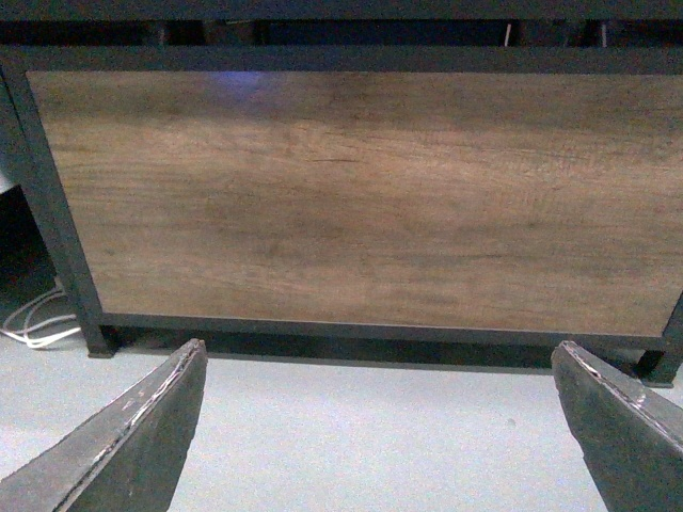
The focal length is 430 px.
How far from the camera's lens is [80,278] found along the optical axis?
0.675m

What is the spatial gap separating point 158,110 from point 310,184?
208 mm

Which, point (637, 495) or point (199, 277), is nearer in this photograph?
point (637, 495)

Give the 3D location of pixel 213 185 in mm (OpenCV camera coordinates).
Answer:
(-172, -103, 570)

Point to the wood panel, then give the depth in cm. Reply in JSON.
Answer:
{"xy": [351, 192], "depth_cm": 56.5}

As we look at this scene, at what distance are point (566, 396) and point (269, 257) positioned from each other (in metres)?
0.555

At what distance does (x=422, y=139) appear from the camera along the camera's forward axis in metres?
0.522

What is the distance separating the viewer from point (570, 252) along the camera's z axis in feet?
1.928

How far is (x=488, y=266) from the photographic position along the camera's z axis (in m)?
0.610

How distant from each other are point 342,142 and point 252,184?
13.3cm

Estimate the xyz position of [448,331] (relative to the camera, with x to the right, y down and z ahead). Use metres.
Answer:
(0.173, 0.113, 0.688)

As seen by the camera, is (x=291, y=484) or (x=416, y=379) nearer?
(x=291, y=484)

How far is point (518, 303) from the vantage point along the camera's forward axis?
25.19 inches

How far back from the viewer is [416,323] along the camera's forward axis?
0.683m

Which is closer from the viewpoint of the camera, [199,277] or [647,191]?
[647,191]

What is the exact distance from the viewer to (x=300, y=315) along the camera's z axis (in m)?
0.686

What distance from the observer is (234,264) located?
63.7cm

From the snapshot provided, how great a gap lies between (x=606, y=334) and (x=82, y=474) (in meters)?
0.769
